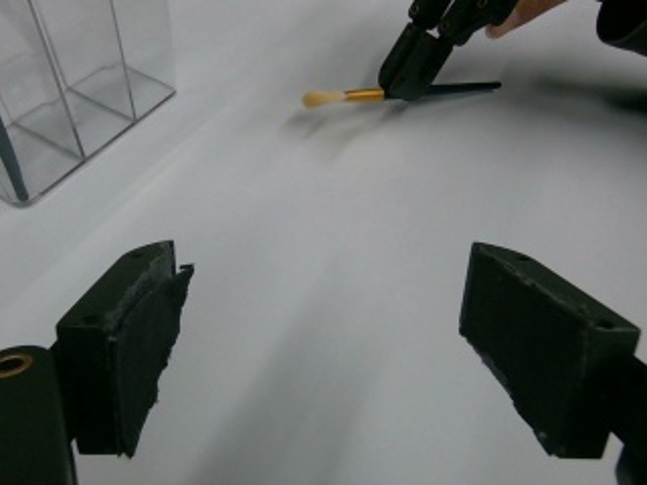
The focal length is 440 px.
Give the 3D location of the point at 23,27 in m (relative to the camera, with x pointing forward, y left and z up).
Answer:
(0.165, 0.121, 0.087)

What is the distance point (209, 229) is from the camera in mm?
220

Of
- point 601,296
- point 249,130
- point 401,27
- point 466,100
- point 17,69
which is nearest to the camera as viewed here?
point 17,69

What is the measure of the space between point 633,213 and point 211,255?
9.95 inches

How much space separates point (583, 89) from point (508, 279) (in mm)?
342

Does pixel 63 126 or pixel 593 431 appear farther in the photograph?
pixel 63 126

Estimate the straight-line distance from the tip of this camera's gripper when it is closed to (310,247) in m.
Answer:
0.11

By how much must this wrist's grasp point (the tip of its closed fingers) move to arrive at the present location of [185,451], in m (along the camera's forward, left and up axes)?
(0.044, 0.050, -0.070)

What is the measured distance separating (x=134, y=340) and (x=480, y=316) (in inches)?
2.78

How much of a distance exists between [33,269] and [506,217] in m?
0.25

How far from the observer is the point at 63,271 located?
0.629 ft

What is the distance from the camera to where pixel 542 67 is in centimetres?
37.1

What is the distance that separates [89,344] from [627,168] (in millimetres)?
345

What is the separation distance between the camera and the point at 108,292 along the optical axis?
73mm

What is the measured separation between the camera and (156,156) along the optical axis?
24.5cm

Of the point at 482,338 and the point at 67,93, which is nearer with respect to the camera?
the point at 482,338

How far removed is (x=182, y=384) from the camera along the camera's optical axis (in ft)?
0.56

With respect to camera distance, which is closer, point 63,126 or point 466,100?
point 63,126

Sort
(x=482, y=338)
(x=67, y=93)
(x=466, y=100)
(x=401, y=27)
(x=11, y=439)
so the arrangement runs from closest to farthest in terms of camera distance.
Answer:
(x=11, y=439) → (x=482, y=338) → (x=67, y=93) → (x=466, y=100) → (x=401, y=27)

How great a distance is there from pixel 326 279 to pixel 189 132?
0.418 ft

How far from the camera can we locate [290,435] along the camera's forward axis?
169 millimetres

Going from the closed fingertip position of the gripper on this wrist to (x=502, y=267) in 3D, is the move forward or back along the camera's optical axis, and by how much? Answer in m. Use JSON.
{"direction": "back", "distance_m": 0.023}

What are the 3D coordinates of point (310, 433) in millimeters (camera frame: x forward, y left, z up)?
(170, 6, -74)

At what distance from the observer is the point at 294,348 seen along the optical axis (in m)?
0.19

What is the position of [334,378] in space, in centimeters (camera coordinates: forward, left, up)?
(18.6, -0.4, -5.7)

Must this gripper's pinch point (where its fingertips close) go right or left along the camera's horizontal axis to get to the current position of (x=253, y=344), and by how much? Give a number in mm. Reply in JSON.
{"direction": "left", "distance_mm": 29}

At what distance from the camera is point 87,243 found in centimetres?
20.3
